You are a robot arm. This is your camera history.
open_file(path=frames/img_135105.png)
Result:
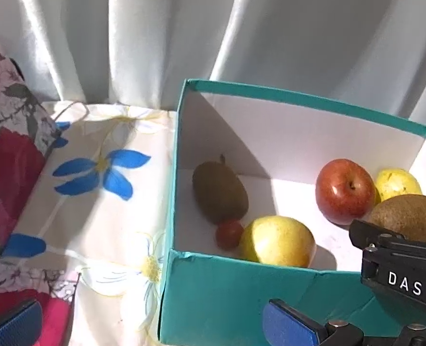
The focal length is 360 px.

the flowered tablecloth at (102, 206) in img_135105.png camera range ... 34 centimeters
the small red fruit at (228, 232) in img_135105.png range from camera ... 30 centimeters
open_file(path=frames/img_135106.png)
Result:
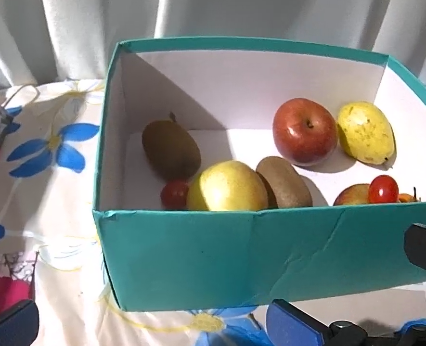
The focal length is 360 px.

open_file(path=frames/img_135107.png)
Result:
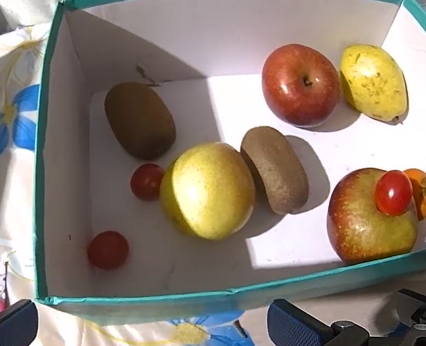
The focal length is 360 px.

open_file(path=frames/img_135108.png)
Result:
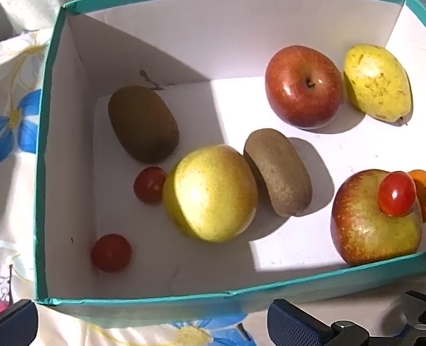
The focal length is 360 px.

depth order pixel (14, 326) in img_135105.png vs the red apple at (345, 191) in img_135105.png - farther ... The red apple at (345, 191) in img_135105.png
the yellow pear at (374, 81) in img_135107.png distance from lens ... 28 centimeters
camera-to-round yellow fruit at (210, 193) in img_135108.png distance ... 21 centimeters
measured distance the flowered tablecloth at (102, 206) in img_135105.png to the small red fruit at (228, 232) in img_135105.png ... 13 centimeters
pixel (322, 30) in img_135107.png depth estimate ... 29 centimeters
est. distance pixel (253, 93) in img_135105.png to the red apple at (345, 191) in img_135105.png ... 13 centimeters
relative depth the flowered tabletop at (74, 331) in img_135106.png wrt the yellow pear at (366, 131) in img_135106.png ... -12 centimeters
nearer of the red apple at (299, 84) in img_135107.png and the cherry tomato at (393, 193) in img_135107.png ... The cherry tomato
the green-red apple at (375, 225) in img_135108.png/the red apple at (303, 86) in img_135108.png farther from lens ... The red apple
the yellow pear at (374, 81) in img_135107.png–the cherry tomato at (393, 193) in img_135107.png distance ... 12 centimeters
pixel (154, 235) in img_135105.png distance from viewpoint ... 32 centimeters
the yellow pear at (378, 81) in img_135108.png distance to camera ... 27 centimeters
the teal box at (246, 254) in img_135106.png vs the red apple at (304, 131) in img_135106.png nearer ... The teal box
